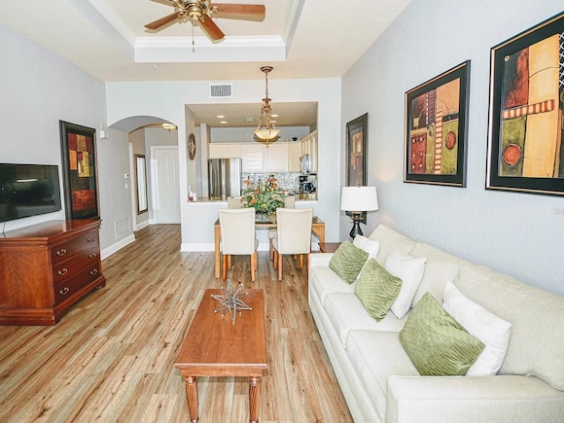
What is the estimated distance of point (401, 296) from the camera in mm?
2258

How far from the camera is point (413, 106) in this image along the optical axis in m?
2.99

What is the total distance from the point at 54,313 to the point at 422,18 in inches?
166

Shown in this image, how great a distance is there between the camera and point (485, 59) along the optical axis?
210 centimetres

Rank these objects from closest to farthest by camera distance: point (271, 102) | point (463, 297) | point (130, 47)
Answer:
1. point (463, 297)
2. point (130, 47)
3. point (271, 102)

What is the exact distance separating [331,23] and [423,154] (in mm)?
1708

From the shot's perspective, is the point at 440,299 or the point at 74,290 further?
the point at 74,290

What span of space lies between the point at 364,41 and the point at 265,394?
147 inches

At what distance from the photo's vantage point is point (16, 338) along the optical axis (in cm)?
302

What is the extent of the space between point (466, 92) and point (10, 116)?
13.9 feet

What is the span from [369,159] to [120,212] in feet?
15.2

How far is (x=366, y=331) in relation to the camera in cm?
209

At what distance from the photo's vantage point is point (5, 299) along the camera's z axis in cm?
326

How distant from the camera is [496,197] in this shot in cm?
202

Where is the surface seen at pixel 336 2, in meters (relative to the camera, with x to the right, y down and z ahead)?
(0.49, -1.85, 3.07)

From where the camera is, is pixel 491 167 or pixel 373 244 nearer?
pixel 491 167

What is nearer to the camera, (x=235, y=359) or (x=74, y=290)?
(x=235, y=359)

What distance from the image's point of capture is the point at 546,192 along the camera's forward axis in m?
1.65

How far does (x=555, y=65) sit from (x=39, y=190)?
4.54 meters

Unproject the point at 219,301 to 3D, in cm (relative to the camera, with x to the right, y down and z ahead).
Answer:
(-49, 70, 268)

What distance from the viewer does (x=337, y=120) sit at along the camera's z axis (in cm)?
582

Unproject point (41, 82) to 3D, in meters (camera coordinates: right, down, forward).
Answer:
(-2.86, -1.54, 4.11)

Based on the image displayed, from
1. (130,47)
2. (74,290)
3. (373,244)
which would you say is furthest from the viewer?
(130,47)
